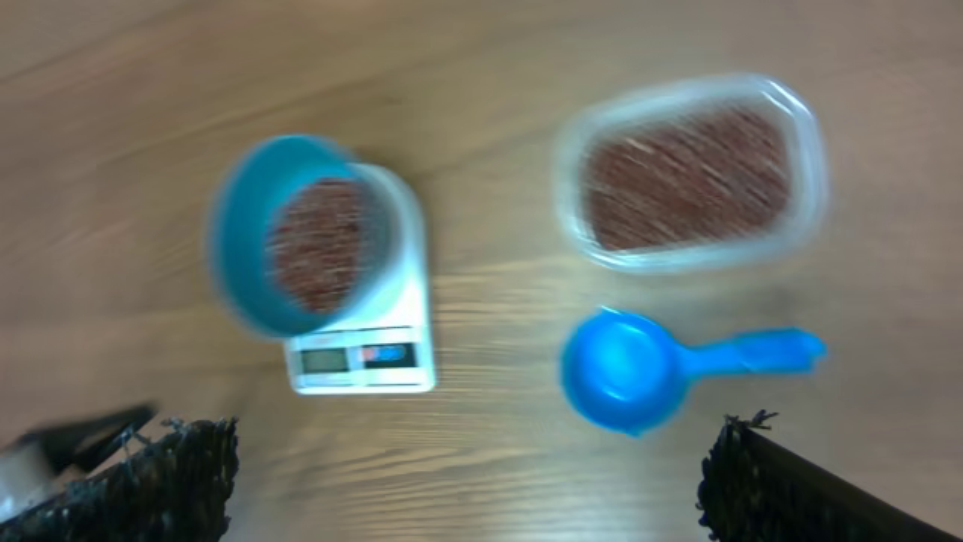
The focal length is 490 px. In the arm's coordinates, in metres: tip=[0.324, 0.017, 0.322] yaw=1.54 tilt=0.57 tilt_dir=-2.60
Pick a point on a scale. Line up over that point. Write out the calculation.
Scale: pixel (366, 356)
Spot straight below the gripper: (606, 332)
Gap right in the image ~ -0.223 m
Gap up in the image ~ -0.031 m
Image right, in the arm's axes = (cos(yaw), sin(yaw)) = (cos(1.54), sin(1.54)) = (0.031, 1.000)
Image up, in the arm's axes = (-sin(yaw), cos(yaw)) = (-1.000, 0.031)
Move = gap right * image right + gap up * image up = -0.223 * (0.031, 1.000) + (-0.031) * (-1.000, 0.031) = (0.024, -0.224) m
Goal = tip + move = (0.324, 0.017) + (0.024, -0.224) = (0.348, -0.207) m
Distance to move = sqrt(0.024**2 + (-0.224)**2) = 0.225 m
Lined up before moving (within 0.02 m)? 0.225 >= 0.02, so no
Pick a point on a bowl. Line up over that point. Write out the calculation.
Bowl: pixel (640, 112)
Spot straight below the gripper: (606, 332)
Gap right in the image ~ 0.027 m
Gap up in the image ~ 0.157 m
Image right, in the arm's axes = (cos(yaw), sin(yaw)) = (cos(1.54), sin(1.54)) = (0.031, 1.000)
Image up, in the arm's axes = (-sin(yaw), cos(yaw)) = (-1.000, 0.031)
Move = gap right * image right + gap up * image up = 0.027 * (0.031, 1.000) + 0.157 * (-1.000, 0.031) = (-0.156, 0.032) m
Goal = tip + move = (0.324, 0.017) + (-0.156, 0.032) = (0.168, 0.049) m
Distance to move = sqrt((-0.156)**2 + 0.032**2) = 0.159 m
Lined up before moving (within 0.02 m)? 0.159 >= 0.02, so no
